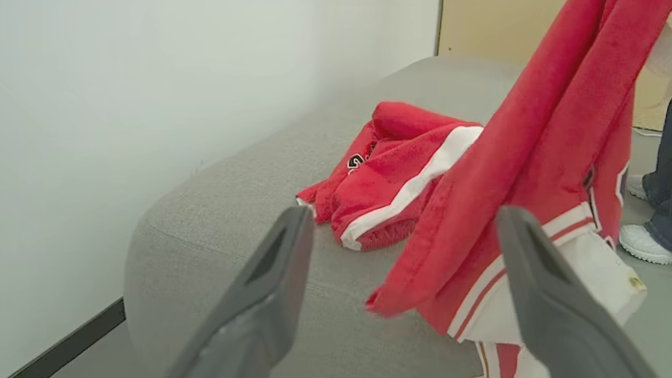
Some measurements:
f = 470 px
Prompt: Give a pixel on a red jersey, and its distance along the optical axis in centimeters.
Response: (569, 110), 25.3 centimeters

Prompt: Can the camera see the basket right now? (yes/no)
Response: No.

Prompt: For this image, determine the depth of the surface at (448, 7). [centimeters]
Response: 185.9 centimeters.

Prompt: I'm trying to figure out how much farther back the surface at (160, 160) is than the grey seat at (233, 225). Any idea? [centimeters]
Response: 35.2 centimeters.

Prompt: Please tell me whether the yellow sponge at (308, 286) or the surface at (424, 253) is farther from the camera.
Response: I can't tell, because I don't see any yellow sponge.

Prompt: I need the actual distance from the surface at (562, 233) to the surface at (143, 197), not the on-screen one. [centimeters]
Response: 76.2 centimeters.

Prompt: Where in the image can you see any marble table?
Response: I don't see any marble table in this image.

